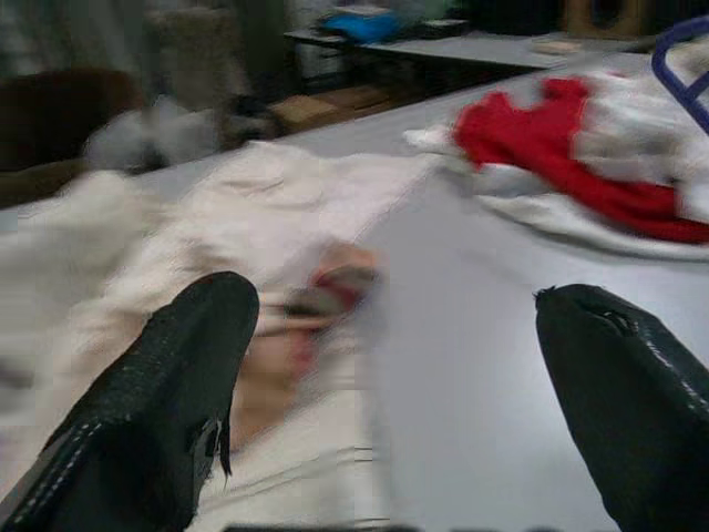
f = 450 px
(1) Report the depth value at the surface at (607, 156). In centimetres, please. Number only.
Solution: 41.2
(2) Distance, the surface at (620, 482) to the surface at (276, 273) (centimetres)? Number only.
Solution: 26.2
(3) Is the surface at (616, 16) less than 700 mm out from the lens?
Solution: Nope
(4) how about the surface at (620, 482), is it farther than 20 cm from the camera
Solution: Nope
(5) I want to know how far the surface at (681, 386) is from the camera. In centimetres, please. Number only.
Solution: 6.2
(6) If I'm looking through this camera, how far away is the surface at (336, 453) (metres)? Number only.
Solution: 0.221
